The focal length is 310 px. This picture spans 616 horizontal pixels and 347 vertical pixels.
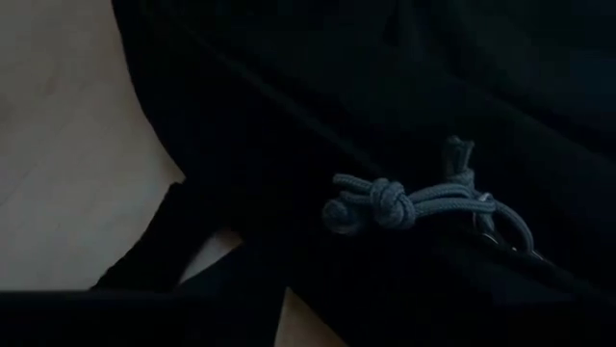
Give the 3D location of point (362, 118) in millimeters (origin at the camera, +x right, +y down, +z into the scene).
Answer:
(23, -26, 140)

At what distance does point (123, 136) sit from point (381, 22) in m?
0.145

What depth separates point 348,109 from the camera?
0.142 meters

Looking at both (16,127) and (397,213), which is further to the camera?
(16,127)

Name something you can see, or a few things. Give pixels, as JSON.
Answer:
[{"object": "grey knotted zipper cord", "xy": [404, 204]}]

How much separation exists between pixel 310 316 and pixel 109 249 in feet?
0.282

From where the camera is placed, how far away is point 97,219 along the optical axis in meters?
0.129

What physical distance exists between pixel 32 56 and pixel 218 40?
9.1cm

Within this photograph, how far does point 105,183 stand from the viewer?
0.136 meters

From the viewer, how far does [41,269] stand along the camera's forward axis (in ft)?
0.384

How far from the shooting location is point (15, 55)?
149 millimetres

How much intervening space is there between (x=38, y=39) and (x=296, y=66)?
0.131 m

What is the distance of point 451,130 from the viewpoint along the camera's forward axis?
14.2 cm

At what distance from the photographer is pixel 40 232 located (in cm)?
12.2

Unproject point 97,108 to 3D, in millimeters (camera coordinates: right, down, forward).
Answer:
(-102, -32, 149)

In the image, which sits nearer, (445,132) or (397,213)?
(397,213)

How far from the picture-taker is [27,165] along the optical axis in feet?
0.429

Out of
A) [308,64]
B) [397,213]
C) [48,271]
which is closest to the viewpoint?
[397,213]
